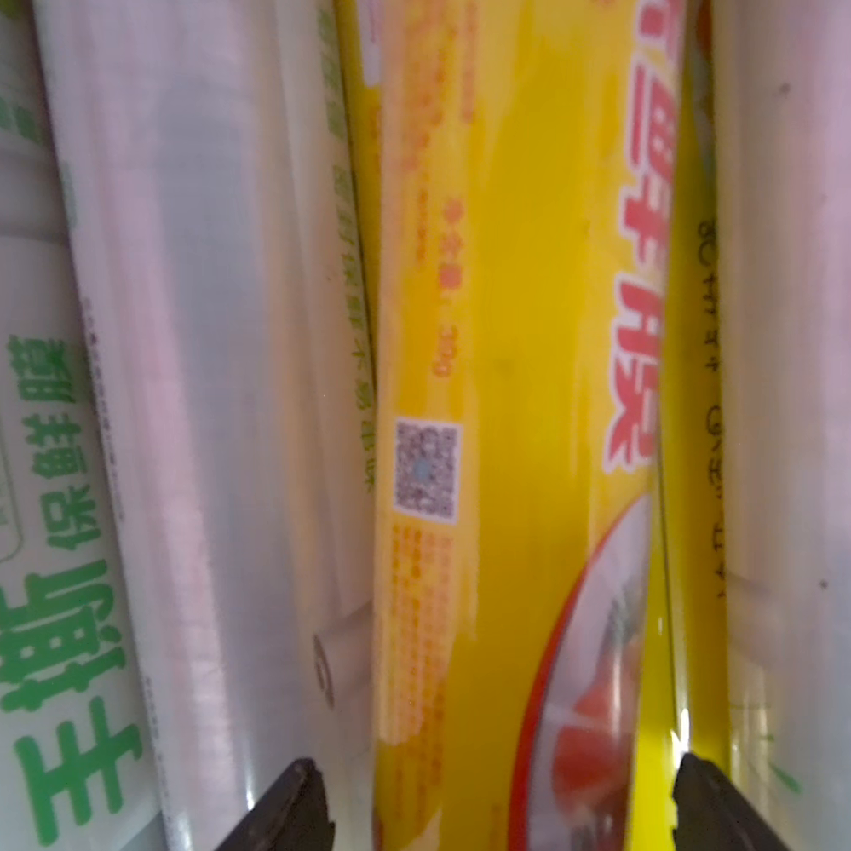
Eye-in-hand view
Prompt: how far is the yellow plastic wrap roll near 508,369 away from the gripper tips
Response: Approx. 6.5 centimeters

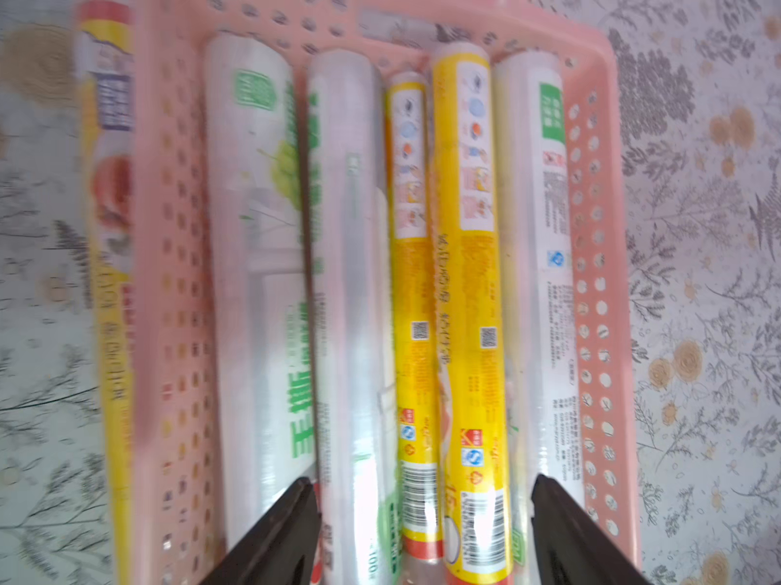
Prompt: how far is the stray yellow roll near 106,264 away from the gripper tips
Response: Approx. 18.3 centimeters

